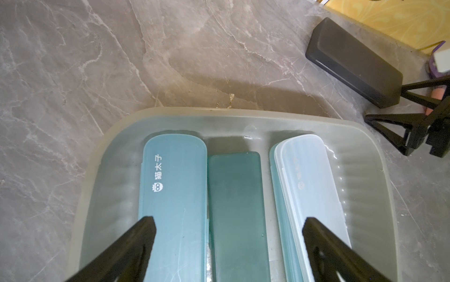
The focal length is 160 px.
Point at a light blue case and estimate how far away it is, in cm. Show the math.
Location: (172, 193)
Edges: (139, 207), (206, 207)
Size in the image = 206 − 139 = 67 px
True size ≈ 7.4 cm
Depth = focal length × true size ÷ size in the image = 160 × 7.4 ÷ 67 = 17.7 cm
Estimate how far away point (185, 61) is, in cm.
22.8
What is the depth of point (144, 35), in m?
0.22
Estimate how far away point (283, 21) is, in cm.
28.4
